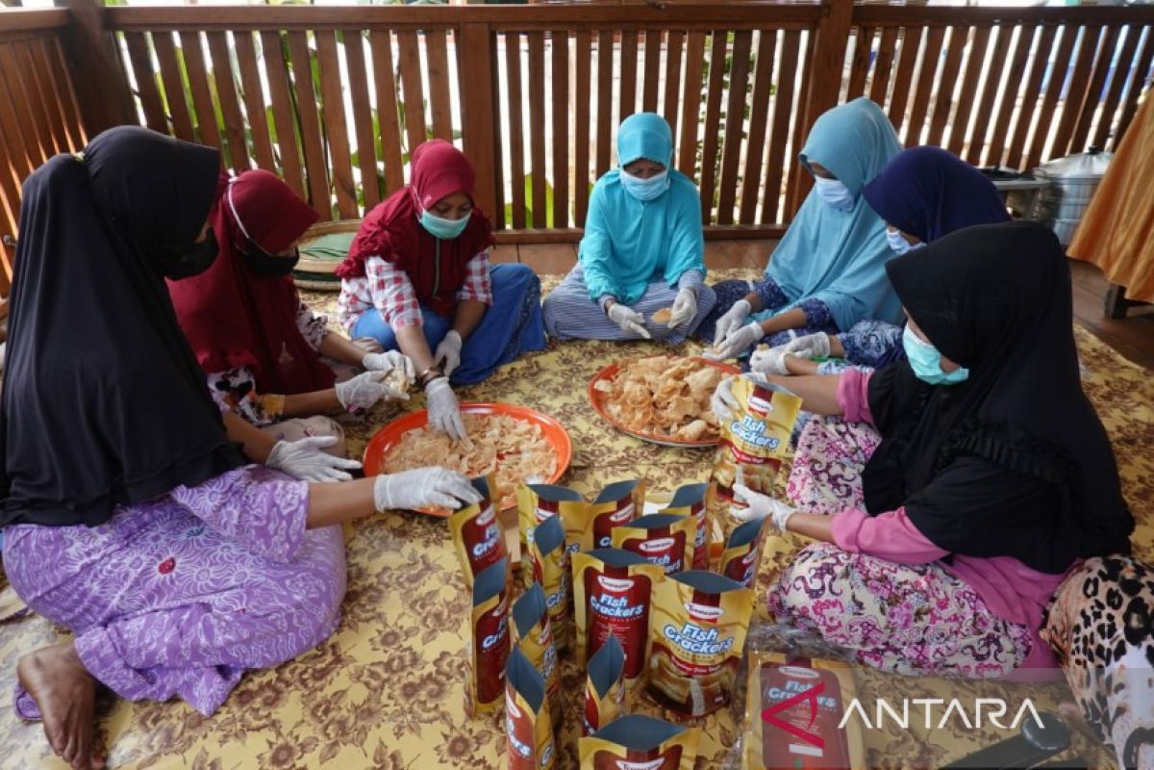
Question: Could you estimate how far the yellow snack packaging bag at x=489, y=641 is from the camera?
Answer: It's roughly 1.30m from the lens.

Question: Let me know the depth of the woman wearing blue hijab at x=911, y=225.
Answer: Depth: 1.95m.

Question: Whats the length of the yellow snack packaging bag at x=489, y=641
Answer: Roughly 0.23m.

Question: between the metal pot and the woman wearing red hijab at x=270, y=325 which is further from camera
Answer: the metal pot

